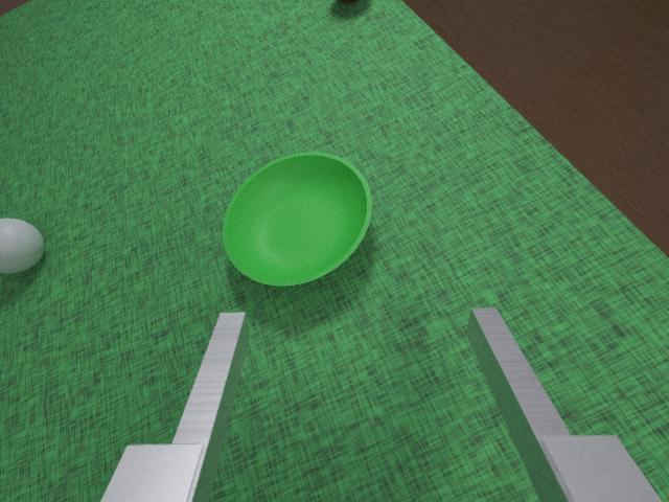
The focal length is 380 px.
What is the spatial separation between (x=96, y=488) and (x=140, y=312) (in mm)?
104

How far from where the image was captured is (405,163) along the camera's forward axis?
26.7 centimetres

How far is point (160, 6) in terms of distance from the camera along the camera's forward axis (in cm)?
46.3

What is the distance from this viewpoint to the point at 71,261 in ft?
0.99

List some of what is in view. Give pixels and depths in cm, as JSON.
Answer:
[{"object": "ball", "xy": [19, 246], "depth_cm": 28.4}, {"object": "bowl", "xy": [297, 219], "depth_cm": 26.3}]

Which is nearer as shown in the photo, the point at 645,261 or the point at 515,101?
the point at 645,261

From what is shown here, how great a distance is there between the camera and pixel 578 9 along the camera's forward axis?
4.607 ft

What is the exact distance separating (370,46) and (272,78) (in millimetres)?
92

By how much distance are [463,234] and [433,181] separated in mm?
45

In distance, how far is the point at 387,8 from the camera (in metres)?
0.35

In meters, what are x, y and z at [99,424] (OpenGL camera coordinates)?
(-0.144, -0.106, -0.234)

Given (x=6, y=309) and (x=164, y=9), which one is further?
(x=164, y=9)

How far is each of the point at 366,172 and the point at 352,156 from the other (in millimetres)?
19

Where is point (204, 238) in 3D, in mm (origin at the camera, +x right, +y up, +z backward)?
(-96, 9, -280)

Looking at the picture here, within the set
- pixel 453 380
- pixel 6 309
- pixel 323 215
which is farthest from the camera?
pixel 6 309

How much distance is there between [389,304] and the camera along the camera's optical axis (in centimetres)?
22.4

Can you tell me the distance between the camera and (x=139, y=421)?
0.749ft

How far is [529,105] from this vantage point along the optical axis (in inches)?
49.76
